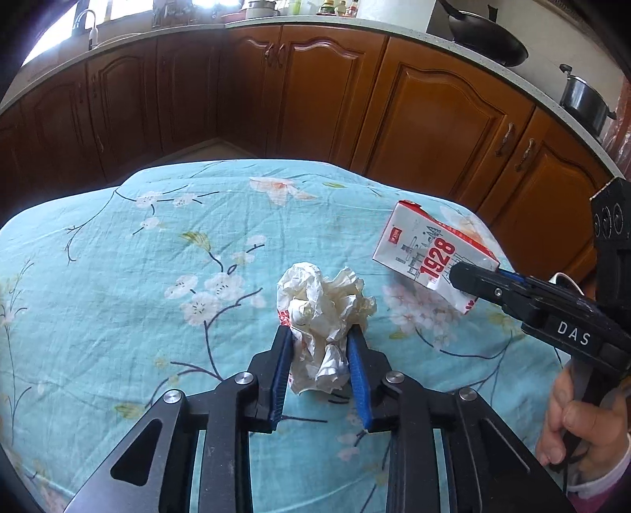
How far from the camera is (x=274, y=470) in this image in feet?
0.315

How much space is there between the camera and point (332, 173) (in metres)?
0.385

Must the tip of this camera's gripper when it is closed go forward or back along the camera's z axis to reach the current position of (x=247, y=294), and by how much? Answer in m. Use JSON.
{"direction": "forward", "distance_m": 0.029}

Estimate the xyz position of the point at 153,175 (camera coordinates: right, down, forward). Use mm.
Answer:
(-285, -165, 324)

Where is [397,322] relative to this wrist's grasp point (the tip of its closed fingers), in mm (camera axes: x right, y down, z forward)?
(57, 3, 37)

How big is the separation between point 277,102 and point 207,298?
1.001 metres

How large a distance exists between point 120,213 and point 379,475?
0.990 feet

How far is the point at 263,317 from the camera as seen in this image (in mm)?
152

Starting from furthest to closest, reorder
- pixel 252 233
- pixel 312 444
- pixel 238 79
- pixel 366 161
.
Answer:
pixel 238 79 > pixel 366 161 > pixel 252 233 > pixel 312 444

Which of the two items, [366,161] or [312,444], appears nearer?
[312,444]

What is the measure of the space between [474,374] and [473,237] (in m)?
0.174

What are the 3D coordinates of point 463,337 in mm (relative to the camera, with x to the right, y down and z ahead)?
(118, 55, 167)

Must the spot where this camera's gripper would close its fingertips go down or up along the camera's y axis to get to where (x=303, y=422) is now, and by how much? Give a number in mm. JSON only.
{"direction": "down", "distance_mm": 50}

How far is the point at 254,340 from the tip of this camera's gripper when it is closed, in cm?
4.2

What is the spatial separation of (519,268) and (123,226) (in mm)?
944

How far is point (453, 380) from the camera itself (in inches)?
5.68

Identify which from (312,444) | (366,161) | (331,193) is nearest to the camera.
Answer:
(312,444)

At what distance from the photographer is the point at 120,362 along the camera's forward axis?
10.8 centimetres

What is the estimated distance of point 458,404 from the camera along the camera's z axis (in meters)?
0.061

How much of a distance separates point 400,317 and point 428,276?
36 millimetres

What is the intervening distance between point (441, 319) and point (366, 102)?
74.3 centimetres

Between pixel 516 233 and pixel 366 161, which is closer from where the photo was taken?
pixel 516 233

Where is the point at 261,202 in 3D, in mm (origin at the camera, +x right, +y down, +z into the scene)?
(-55, -64, 220)

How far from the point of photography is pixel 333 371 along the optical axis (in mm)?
107

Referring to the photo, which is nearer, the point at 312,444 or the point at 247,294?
the point at 312,444

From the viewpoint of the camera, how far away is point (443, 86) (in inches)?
18.06

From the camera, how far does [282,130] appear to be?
0.914 m
